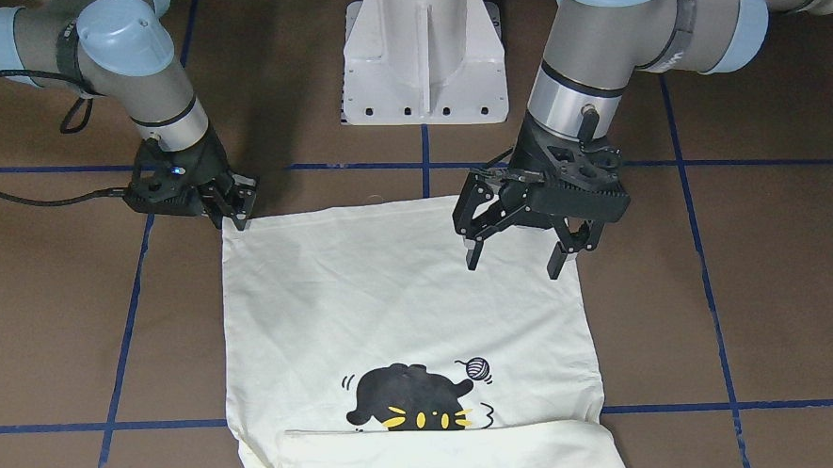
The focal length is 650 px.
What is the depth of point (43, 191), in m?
0.957
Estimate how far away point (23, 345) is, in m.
0.848
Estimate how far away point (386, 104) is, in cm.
102.8
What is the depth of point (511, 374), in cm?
85.8
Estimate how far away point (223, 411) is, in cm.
81.7
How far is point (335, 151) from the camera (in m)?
1.006
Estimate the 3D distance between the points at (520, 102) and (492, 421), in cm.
54.3
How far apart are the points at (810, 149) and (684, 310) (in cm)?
39.0
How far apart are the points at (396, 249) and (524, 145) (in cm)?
38.8
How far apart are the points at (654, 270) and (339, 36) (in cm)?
66.1
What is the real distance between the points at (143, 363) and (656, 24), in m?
0.723
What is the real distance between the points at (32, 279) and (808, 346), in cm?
106.7
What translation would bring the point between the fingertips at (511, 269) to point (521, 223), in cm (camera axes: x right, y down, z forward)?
0.7, -4.0, -5.5
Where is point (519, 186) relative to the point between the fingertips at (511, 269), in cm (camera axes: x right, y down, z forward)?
0.2, -7.0, -8.4
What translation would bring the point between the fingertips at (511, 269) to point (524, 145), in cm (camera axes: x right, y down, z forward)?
0.5, -9.9, -11.9
